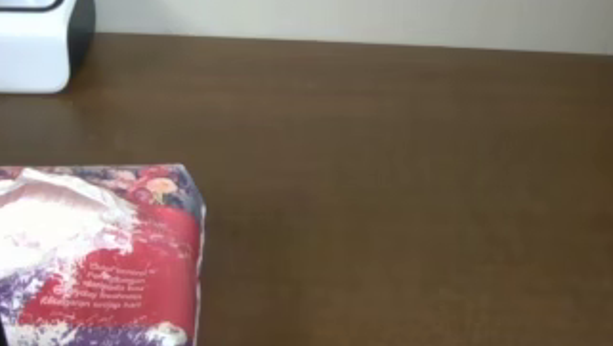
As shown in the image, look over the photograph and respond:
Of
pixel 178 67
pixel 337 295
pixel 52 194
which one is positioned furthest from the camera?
pixel 178 67

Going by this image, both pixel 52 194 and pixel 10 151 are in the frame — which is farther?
pixel 10 151

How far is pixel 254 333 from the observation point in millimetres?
316

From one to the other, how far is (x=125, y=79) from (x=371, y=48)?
0.24 meters

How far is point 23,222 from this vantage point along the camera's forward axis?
0.937 ft

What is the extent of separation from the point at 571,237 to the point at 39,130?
379 millimetres

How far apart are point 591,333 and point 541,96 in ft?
0.90

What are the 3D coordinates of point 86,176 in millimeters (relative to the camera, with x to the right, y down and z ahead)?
(-112, 1, 320)

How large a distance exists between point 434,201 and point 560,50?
1.028 ft

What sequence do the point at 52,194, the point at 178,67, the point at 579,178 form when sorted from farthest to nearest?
the point at 178,67
the point at 579,178
the point at 52,194

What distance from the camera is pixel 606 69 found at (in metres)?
0.59

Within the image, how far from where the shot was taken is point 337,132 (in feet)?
1.56

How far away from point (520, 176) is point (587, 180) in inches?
1.89

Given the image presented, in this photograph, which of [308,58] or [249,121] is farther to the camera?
[308,58]

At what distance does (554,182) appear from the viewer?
0.43m

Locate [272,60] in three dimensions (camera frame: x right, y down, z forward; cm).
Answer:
(-3.2, -10.7, 58.2)

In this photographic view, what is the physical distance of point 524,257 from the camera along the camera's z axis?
0.37 meters

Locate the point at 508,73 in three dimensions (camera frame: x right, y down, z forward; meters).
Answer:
(0.192, -0.094, 0.578)

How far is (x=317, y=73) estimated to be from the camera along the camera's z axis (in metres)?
0.56

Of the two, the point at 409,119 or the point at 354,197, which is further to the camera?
the point at 409,119

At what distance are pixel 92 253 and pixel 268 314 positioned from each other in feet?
0.32

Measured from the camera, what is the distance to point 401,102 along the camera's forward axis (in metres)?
0.52

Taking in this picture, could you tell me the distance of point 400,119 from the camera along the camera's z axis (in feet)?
1.63
